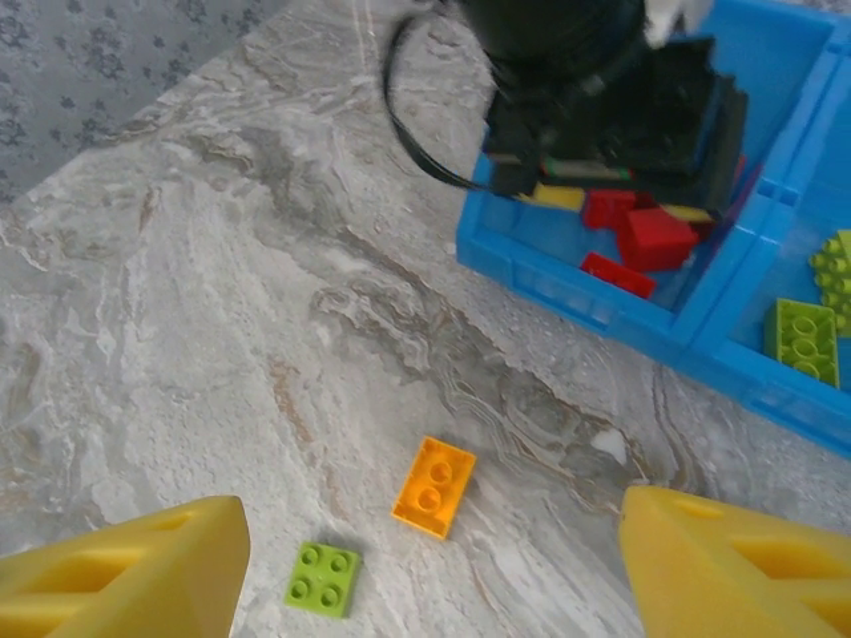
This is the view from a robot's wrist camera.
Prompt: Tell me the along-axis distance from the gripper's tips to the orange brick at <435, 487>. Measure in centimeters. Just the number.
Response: 14.9

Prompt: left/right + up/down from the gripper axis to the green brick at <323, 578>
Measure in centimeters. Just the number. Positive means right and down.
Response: [-5.4, 16.3]

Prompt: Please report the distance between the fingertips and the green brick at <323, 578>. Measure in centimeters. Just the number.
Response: 20.7

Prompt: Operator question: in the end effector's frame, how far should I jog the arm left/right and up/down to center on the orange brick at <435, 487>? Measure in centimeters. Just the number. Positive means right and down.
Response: [0.4, 13.3]

